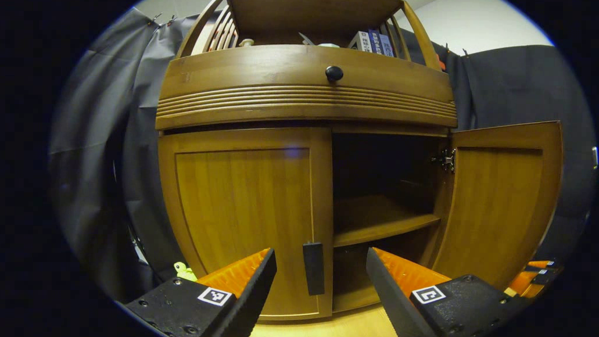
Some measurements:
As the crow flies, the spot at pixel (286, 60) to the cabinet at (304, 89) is 6.0 centimetres.
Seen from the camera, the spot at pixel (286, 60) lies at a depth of 22.6 centimetres.
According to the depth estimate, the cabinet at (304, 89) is 23.3 centimetres from the camera.
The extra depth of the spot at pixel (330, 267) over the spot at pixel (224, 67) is 6.9 centimetres.
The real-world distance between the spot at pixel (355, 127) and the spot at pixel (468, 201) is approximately 26.4 centimetres.
